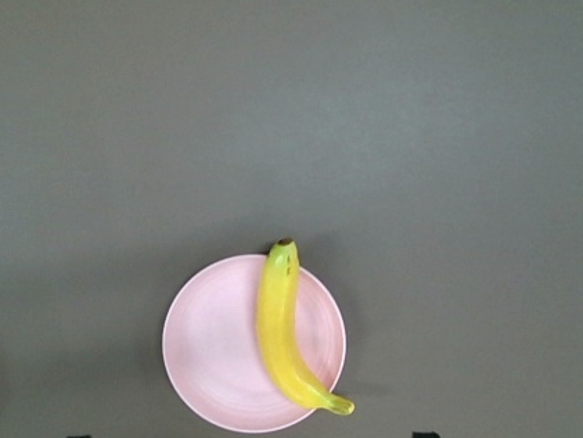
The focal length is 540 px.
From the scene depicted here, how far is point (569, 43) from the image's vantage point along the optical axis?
58.4cm

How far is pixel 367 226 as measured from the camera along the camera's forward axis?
1.930ft

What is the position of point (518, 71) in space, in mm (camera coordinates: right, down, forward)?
(244, -158, 584)

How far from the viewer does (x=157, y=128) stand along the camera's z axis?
1.889ft

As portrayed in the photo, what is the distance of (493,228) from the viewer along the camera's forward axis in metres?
0.592

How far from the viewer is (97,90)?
57.2 centimetres

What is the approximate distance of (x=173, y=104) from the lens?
57.5 cm

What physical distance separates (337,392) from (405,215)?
21.3cm

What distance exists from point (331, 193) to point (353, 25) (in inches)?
6.99

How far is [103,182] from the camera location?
0.577m

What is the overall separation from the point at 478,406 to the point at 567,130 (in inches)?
12.72

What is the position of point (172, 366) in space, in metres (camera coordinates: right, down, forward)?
(-0.129, 0.160, 0.571)

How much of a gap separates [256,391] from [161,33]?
1.306 feet

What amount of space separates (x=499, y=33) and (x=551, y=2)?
65 millimetres

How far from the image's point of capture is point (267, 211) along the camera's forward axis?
0.584 m

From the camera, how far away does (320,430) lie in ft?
1.968

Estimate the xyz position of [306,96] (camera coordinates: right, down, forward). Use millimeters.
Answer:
(16, -130, 579)

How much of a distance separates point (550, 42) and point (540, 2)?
43mm
